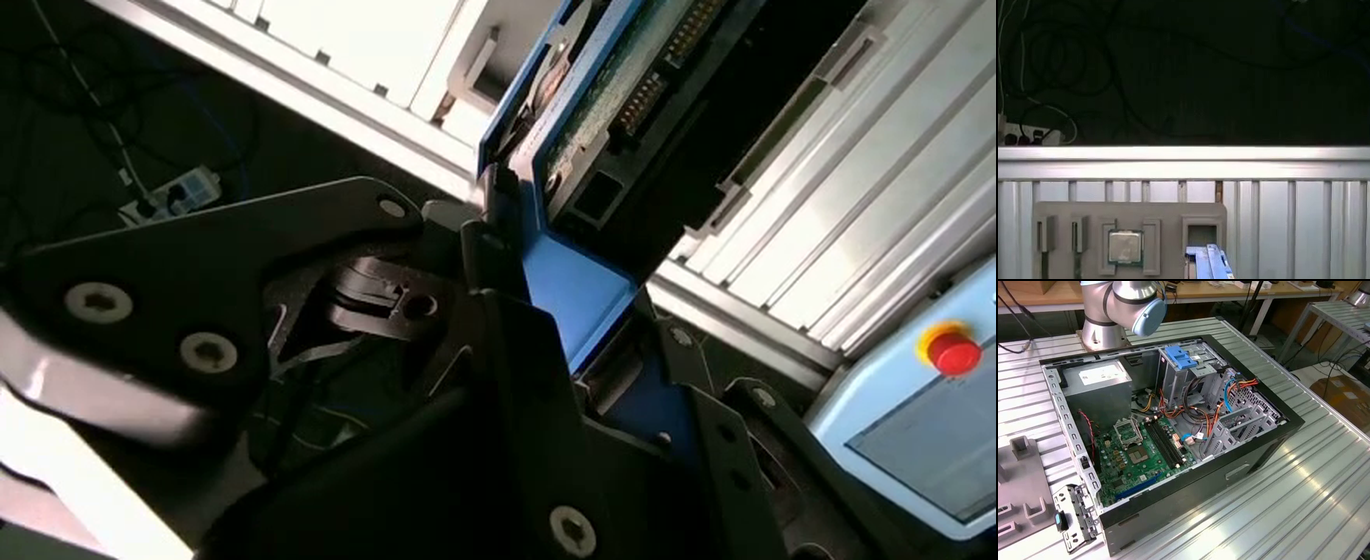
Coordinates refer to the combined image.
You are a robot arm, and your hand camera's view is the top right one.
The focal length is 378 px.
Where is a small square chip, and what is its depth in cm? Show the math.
Pixel: (1125, 247)
Edge pixels: (1125, 230), (1125, 264)
Span in pixels = 264 - 230 = 34 px
True span ≈ 3.5 cm
Depth = focal length · true span / span in pixels = 378 · 3.5 / 34 = 38.9 cm
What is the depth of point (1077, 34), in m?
1.22
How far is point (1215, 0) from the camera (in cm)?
121.9
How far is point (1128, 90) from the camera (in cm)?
123.0
